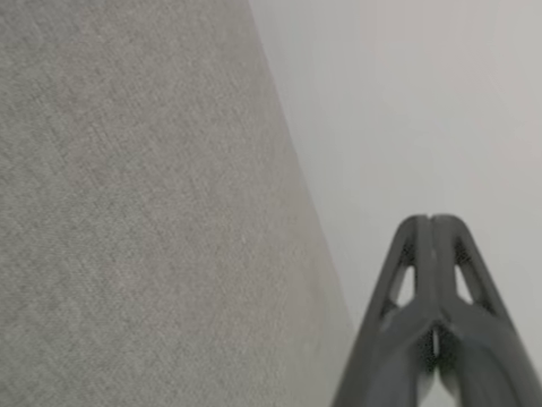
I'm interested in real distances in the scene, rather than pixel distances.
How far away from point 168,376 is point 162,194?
0.080m

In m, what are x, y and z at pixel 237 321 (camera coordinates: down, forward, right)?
(0.063, 0.330, -0.017)

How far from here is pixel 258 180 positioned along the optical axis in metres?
0.376

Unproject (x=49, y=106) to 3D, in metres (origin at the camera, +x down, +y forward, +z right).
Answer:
(-0.036, 0.225, -0.077)

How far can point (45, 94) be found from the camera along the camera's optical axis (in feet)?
0.738

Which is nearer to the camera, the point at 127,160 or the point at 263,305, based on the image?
the point at 127,160

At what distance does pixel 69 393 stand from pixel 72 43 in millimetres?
128

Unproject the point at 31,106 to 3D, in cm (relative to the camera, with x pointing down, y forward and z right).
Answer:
(-3.4, 21.9, -8.0)

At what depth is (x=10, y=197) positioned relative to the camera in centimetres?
20.9

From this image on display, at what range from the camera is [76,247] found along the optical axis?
232 millimetres

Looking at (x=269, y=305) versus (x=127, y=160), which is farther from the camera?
(x=269, y=305)

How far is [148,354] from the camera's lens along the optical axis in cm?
26.2

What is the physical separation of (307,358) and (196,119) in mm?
196

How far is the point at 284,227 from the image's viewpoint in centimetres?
40.8

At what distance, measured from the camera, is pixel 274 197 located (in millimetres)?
398

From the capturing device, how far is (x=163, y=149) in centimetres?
28.4

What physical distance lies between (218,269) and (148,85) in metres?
0.100

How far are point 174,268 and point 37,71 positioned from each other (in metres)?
0.103

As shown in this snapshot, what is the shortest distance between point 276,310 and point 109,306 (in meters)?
0.150

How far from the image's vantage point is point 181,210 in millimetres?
290
